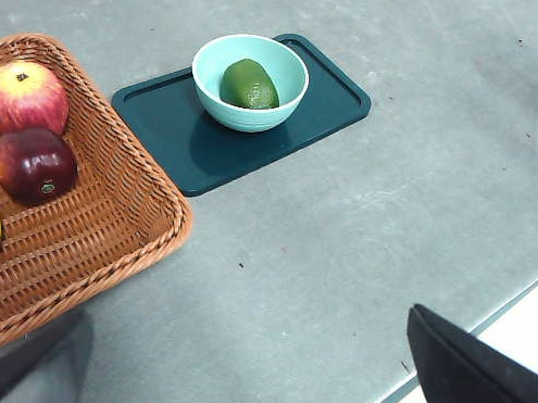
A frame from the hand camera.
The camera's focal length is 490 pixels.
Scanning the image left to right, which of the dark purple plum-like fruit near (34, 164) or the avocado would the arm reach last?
The avocado.
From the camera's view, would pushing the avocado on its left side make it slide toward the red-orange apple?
No.
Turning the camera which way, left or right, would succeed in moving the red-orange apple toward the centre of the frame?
Left.
